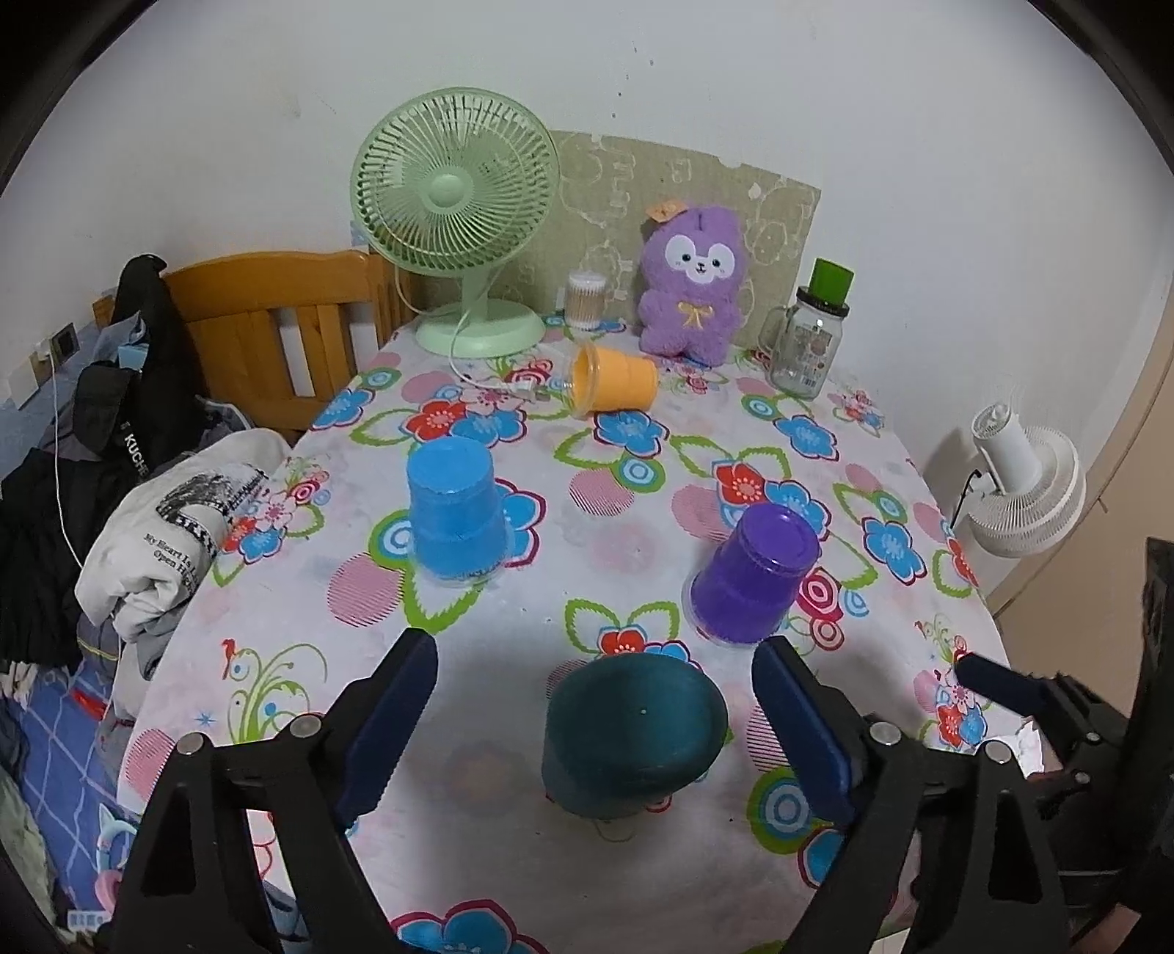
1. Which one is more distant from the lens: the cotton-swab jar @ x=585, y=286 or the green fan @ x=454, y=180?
Measured from the camera, the farther of the cotton-swab jar @ x=585, y=286 and the green fan @ x=454, y=180 is the cotton-swab jar.
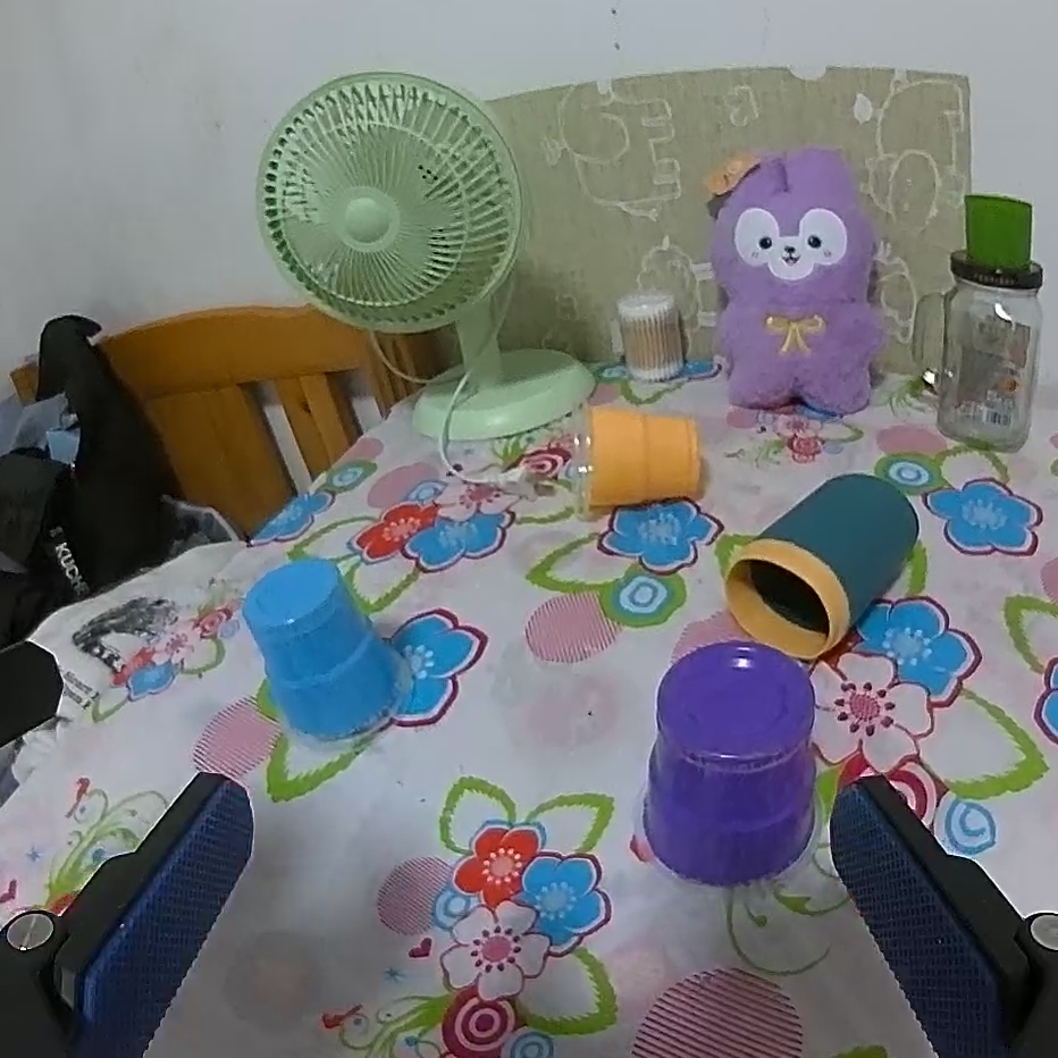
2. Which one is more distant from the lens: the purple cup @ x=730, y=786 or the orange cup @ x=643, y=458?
Measured from the camera, the farther of the purple cup @ x=730, y=786 and the orange cup @ x=643, y=458 is the orange cup.
